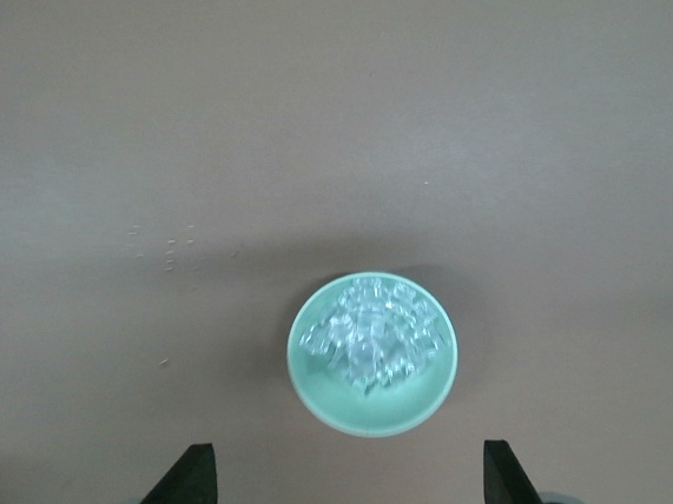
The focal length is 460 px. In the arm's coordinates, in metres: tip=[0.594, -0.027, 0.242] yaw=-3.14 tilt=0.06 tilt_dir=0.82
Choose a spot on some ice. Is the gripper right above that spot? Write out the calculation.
Ice: pixel (378, 336)
Going straight down, the gripper lands at: (374, 316)
Gap right in the picture ≈ 0.004 m
Gap up in the picture ≈ -0.017 m
Picture right, in the arm's axes = (cos(yaw), sin(yaw)) = (cos(-3.14), sin(-3.14)) = (-1.000, -0.002)
Picture up, in the arm's axes = (-sin(yaw), cos(yaw)) = (0.002, -1.000)
Move = gap right · picture right + gap up · picture up = 0.004 · (-1.000, -0.002) + (-0.017) · (0.002, -1.000) = (-0.004, 0.017) m
New position = tip + move = (0.594, -0.027) + (-0.004, 0.017) = (0.590, -0.010) m
Distance to move = √((-0.004)² + 0.017²) = 0.017 m
Lined up (within 0.02 m)? 0.017 < 0.02, so yes
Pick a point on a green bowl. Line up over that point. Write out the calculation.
Green bowl: pixel (391, 411)
Going straight down, the gripper lands at: (374, 316)
Gap right in the picture ≈ 0.014 m
Gap up in the picture ≈ -0.081 m
Picture right, in the arm's axes = (cos(yaw), sin(yaw)) = (cos(-3.14), sin(-3.14)) = (-1.000, -0.002)
Picture up, in the arm's axes = (-sin(yaw), cos(yaw)) = (0.002, -1.000)
Move = gap right · picture right + gap up · picture up = 0.014 · (-1.000, -0.002) + (-0.081) · (0.002, -1.000) = (-0.014, 0.081) m
New position = tip + move = (0.594, -0.027) + (-0.014, 0.081) = (0.580, 0.054) m
Distance to move = √((-0.014)² + 0.081²) = 0.082 m
Lined up before the move (within 0.02 m)? 0.082 ≥ 0.02, so no
